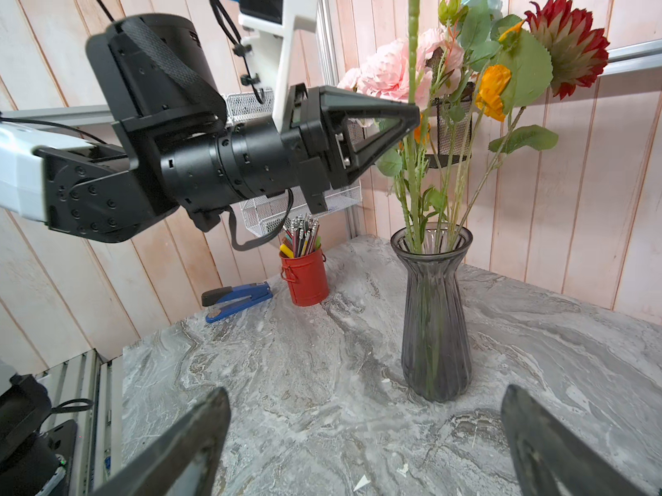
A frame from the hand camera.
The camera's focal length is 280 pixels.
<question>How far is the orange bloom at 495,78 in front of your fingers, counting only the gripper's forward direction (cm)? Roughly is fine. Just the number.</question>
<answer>32</answer>
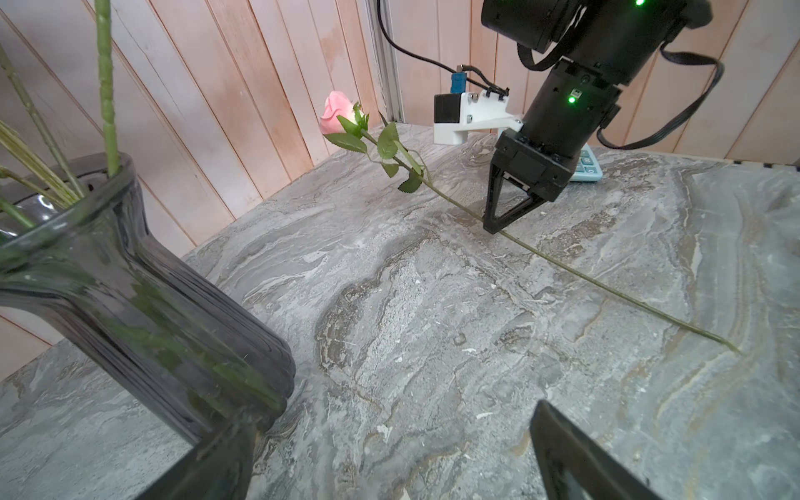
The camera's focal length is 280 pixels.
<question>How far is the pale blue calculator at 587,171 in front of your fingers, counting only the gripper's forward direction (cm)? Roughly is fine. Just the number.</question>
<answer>34</answer>
